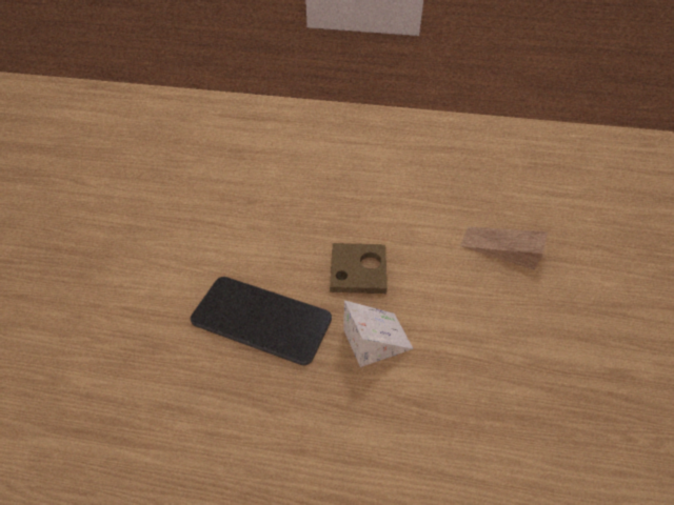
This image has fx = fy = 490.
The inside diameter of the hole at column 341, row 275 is 0.015 meters.
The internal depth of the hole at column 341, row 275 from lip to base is 0.009 meters.
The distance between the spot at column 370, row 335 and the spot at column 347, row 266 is 0.131 meters.
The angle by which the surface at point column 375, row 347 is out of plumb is 0°.
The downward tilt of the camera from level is 49°.
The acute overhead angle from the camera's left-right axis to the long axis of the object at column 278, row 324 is 22°.
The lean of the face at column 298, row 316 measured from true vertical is 90°.
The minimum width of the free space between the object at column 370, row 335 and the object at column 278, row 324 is 0.018 meters.
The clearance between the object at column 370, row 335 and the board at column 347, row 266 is 0.030 meters.
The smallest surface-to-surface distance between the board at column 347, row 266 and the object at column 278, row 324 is 0.030 meters.
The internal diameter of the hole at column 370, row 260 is 0.028 meters.
